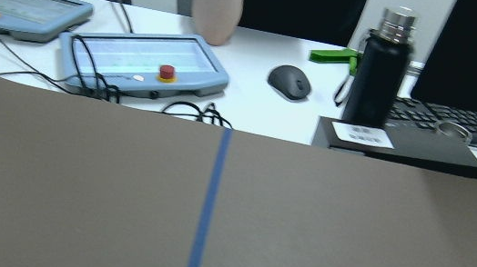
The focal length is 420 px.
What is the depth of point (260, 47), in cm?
101.6
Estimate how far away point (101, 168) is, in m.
0.469
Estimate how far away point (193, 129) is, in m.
0.552
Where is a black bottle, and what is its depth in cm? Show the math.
Location: (385, 61)
Opposite edges: (361, 125), (403, 7)
Span in the image = √((403 − 361)² + (125 − 7)²) = 125 px
Physical span ≈ 16.8 cm
Depth = focal length × physical span / span in the image = 420 × 16.8 / 125 = 56.4 cm
